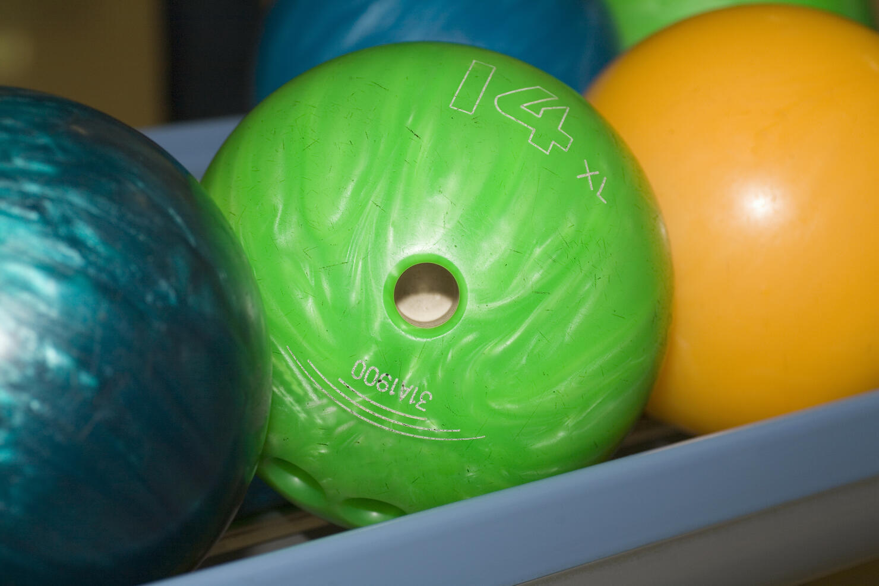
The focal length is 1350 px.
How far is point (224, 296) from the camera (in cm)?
53.9
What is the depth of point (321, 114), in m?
0.607
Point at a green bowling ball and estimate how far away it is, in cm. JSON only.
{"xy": [443, 278], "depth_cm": 61.3}
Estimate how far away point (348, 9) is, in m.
0.802
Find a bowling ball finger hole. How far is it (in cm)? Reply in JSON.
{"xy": [426, 295], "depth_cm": 60.6}
